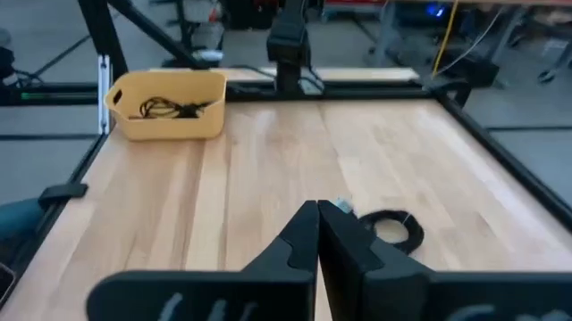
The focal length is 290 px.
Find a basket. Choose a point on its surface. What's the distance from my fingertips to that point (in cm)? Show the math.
Where the fingertips would meet: pixel (315, 211), depth: about 10.9 cm
Basket: pixel (183, 86), depth: about 56.5 cm
Ahead = object depth - fingertip depth = 56.5 - 10.9 = 45.6 cm
Right of the fingertips: about -21.3 cm
Down from the fingertips: about -16.8 cm
Total distance = sqrt(ahead^2 + right^2 + down^2) = sqrt(45.6^2 + (-21.3)^2 + (-16.8)^2) = 53.1 cm
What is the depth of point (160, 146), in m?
0.509
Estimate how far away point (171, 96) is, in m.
0.573
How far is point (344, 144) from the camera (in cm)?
53.5
